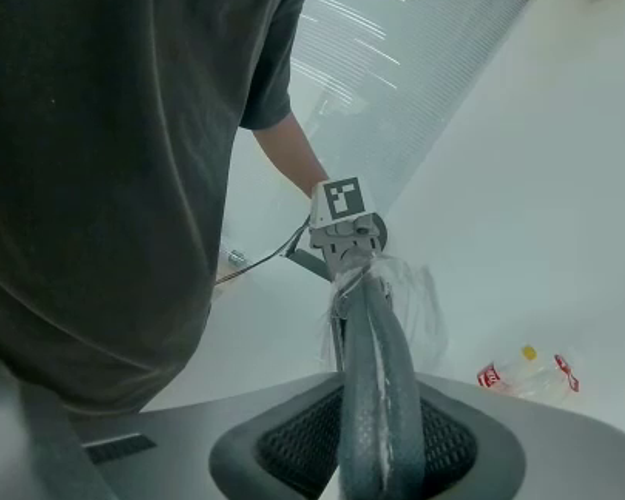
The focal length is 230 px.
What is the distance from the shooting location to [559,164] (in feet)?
1.272

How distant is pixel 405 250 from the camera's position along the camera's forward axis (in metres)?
1.062

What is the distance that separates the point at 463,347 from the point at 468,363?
5.1cm

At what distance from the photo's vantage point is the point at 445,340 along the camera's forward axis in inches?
22.97

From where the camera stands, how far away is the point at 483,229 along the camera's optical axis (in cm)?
61.9

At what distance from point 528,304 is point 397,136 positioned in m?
1.030

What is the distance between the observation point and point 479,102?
82.8 centimetres

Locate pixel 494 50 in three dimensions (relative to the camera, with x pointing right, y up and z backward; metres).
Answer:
(0.825, 1.029, -0.720)

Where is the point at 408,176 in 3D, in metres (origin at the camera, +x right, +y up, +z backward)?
(0.499, 0.403, -1.152)

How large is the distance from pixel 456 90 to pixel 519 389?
4.211 feet

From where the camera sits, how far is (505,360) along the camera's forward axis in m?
0.347

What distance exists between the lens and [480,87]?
818 mm

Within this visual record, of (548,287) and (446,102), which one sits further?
(446,102)

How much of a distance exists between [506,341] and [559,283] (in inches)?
6.77

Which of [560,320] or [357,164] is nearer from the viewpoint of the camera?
[560,320]

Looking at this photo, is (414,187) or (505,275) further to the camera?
(414,187)

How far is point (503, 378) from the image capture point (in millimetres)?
315

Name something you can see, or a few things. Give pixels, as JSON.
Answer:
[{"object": "dark soles", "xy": [374, 392]}]
